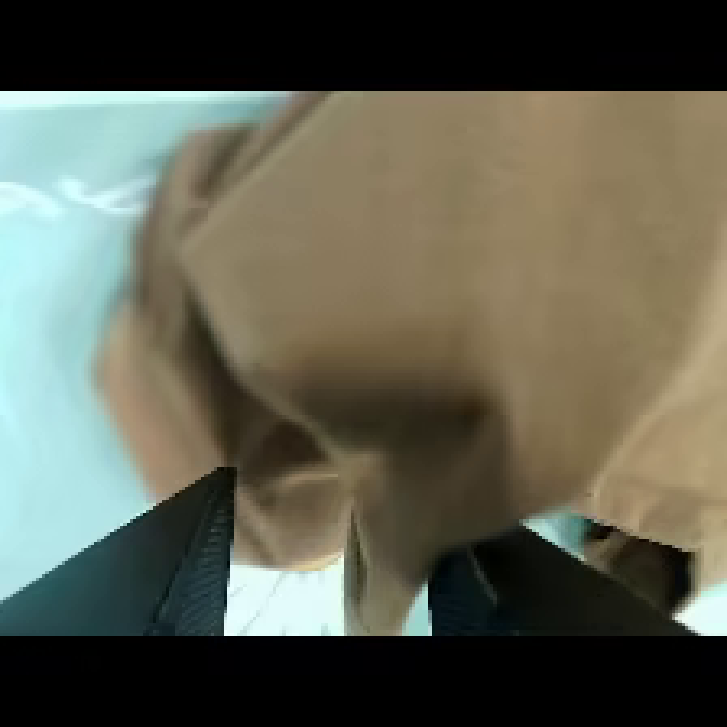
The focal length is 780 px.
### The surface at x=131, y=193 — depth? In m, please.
I'd say 0.175 m.

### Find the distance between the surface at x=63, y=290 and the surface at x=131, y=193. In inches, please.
It's about 1.1 in.

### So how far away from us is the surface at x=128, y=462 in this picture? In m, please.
Somewhere near 0.209 m.

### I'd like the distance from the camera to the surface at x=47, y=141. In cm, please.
It's roughly 16.1 cm from the lens.

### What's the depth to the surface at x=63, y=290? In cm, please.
I'd estimate 17.8 cm.

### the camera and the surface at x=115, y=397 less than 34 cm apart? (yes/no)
Yes

